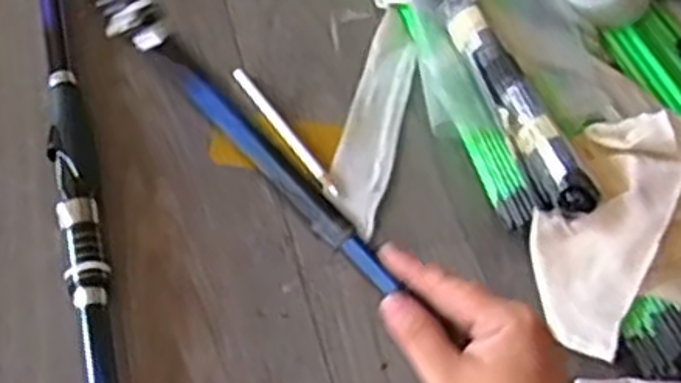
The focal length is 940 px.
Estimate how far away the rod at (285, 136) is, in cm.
68.2
